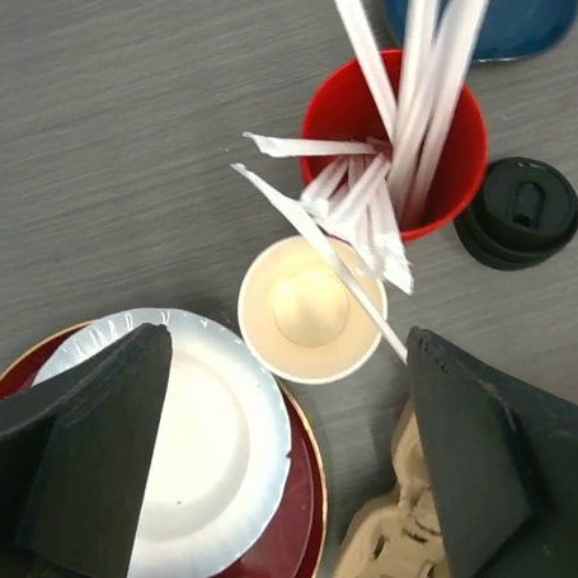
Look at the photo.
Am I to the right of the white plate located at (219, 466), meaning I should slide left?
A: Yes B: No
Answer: A: Yes
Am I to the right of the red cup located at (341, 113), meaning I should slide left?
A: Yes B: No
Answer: B: No
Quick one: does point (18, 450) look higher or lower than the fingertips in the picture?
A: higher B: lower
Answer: B: lower
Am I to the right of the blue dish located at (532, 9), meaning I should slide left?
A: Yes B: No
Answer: B: No
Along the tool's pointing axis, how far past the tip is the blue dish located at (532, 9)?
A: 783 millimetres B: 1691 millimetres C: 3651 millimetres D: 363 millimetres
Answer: D: 363 millimetres
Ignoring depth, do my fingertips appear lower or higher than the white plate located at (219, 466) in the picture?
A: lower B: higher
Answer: B: higher
